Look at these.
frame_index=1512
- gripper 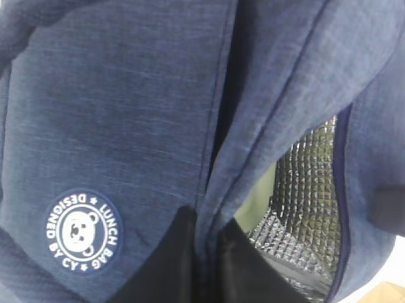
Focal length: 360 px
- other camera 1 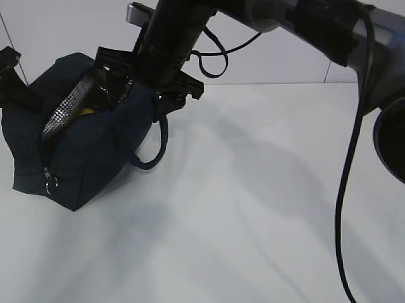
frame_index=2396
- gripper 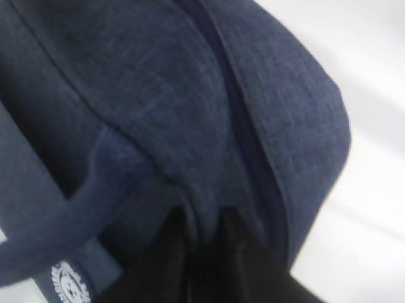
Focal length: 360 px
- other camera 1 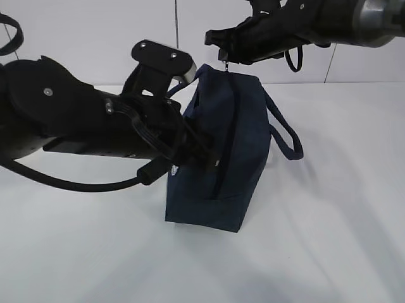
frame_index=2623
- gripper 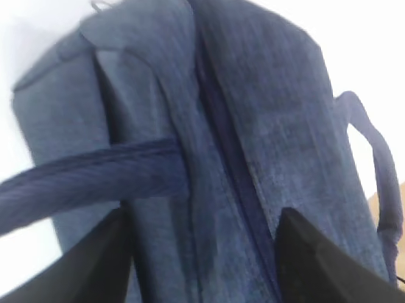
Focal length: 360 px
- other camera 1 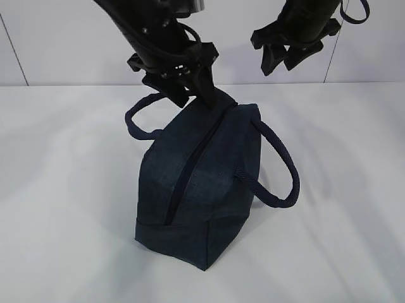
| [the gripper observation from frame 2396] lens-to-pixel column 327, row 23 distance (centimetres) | 41.3 |
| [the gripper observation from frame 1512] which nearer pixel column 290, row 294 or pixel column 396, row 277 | pixel column 290, row 294 |
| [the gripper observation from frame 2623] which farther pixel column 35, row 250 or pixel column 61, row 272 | pixel column 35, row 250 |
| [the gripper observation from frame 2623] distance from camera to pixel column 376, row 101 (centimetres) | 39.2 |
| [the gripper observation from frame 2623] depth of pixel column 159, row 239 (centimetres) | 11.1 |
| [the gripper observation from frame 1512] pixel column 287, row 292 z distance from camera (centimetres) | 7.4 |
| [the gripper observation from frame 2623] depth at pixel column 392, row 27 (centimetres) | 39.6 |
